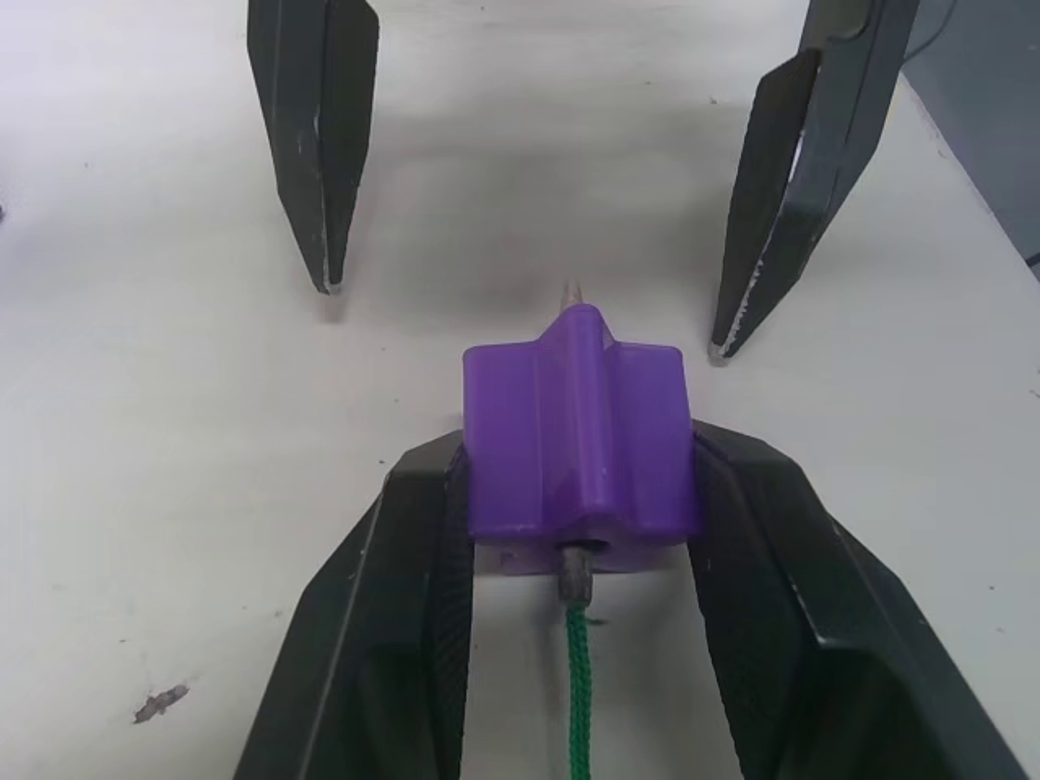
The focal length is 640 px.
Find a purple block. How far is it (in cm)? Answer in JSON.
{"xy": [579, 429], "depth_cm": 7.9}
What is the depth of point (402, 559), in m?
0.066
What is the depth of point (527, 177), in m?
0.144
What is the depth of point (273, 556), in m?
0.099
